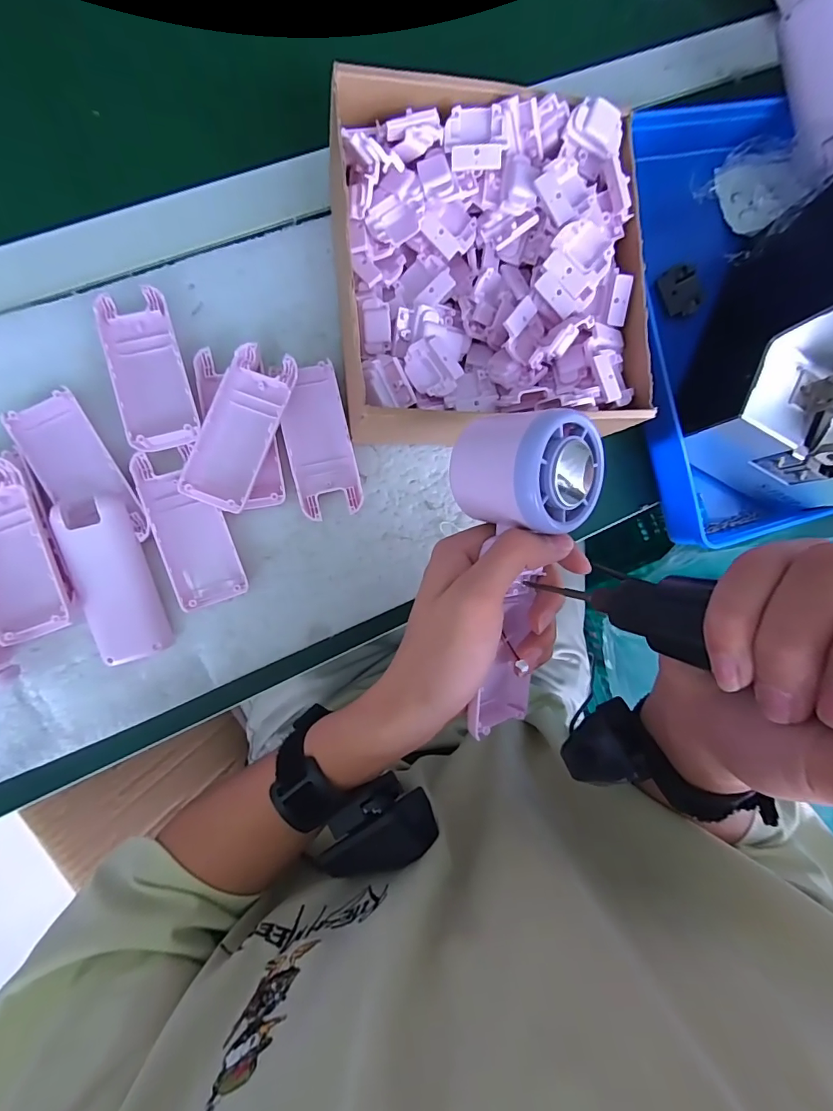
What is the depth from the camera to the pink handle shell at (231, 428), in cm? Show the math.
Edges: (287, 357), (229, 512)
Actual span across the view ≈ 10.7 cm
Span in pixels = √((287 - 229)² + (512 - 357)²) = 165 px
Focal length ≈ 470 px
Depth = focal length × actual span / span in pixels = 470 × 10.7 / 165 = 30.5 cm
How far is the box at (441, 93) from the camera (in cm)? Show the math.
Edges: (450, 76), (450, 445)
Actual span across the view ≈ 24.9 cm
Span in pixels = 445 - 76 = 369 px
Depth = focal length × actual span / span in pixels = 470 × 24.9 / 369 = 31.7 cm
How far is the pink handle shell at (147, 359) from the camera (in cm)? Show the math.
Edges: (142, 288), (185, 445)
Actual span across the view ≈ 10.4 cm
Span in pixels = √((185 - 142)² + (445 - 288)²) = 163 px
Depth = focal length × actual span / span in pixels = 470 × 10.4 / 163 = 30.0 cm
